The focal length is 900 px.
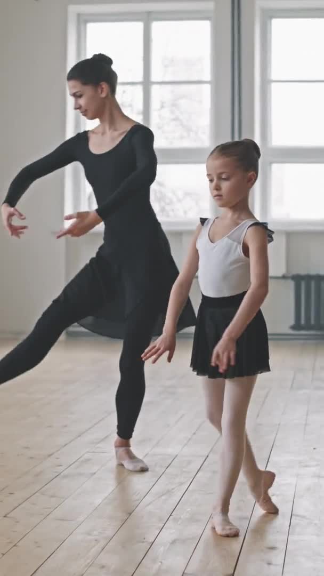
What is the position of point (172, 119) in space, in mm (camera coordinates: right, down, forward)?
(91, -1406, 7551)

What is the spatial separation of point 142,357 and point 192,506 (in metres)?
0.55

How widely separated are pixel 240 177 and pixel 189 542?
34.0 inches

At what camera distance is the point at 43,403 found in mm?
4215

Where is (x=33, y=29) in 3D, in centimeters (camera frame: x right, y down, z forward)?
(-104, -210, 734)

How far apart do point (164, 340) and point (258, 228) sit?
34cm

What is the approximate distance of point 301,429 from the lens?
3.58m

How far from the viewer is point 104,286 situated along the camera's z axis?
2885 millimetres

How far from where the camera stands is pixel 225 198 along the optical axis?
214 cm

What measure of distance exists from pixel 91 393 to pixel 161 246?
5.77ft

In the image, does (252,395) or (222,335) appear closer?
(222,335)

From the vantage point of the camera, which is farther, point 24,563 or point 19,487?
point 19,487

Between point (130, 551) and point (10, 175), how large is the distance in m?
5.70

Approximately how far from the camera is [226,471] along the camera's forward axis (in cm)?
213

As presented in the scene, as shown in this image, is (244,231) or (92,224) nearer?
(244,231)

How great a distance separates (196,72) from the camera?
7.54 m

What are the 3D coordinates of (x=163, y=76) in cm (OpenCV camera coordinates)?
(1, -177, 755)

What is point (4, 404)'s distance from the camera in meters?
4.17

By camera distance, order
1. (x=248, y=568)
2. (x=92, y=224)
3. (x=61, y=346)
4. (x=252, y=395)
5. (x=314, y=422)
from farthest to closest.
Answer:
(x=61, y=346) > (x=252, y=395) > (x=314, y=422) > (x=92, y=224) > (x=248, y=568)

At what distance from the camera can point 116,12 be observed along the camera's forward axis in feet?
24.6

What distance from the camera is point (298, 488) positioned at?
2652 mm

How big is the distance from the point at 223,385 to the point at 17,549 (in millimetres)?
620

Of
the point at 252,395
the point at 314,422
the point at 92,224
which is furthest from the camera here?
the point at 252,395
